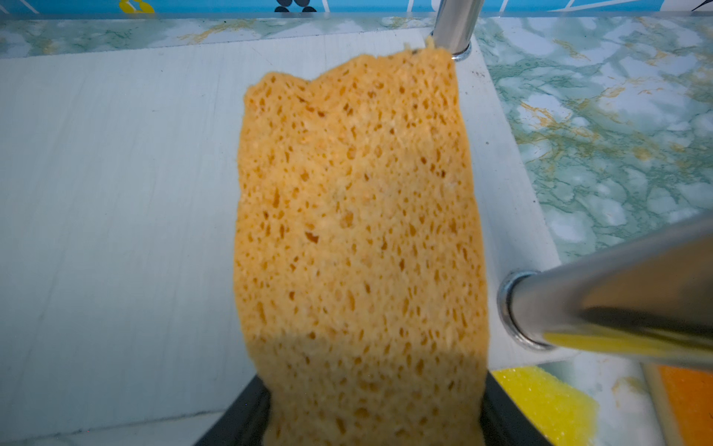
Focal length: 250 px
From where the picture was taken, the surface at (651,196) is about 20.5 cm away.
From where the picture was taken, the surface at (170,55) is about 16.6 cm away.
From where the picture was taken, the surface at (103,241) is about 11.9 cm away.
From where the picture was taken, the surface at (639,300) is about 6.1 cm away.
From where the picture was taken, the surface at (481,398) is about 6.1 cm away.
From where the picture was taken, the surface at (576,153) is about 21.9 cm away.
